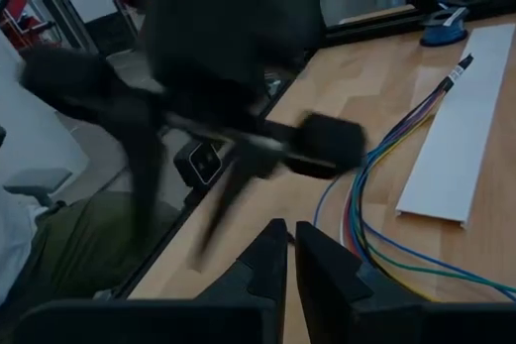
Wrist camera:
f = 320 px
- Is the white strip @ column 438, row 193 at a distance of less than 10 cm from the tips of the gripper fingers? Write 1 for yes and 0 for no.
= 0
